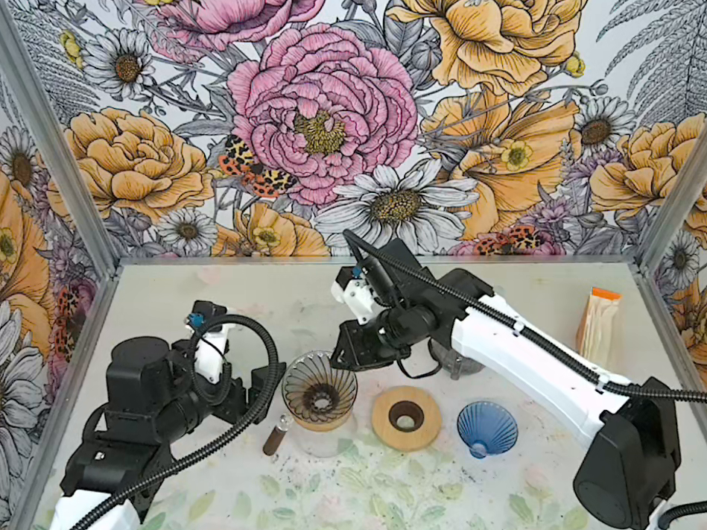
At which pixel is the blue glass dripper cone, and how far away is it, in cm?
(486, 428), 93.9 cm
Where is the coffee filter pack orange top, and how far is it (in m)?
(597, 328), 1.015 m
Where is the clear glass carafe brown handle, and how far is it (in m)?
(331, 441), 0.962 m
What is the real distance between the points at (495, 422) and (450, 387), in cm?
11.0
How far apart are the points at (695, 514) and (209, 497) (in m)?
0.675
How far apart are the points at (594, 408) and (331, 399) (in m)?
0.448
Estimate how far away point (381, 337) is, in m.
0.731
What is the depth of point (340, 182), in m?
1.125
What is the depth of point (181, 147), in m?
1.067
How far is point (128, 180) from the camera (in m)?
1.123
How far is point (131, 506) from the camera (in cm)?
52.0
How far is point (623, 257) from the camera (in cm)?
129.1
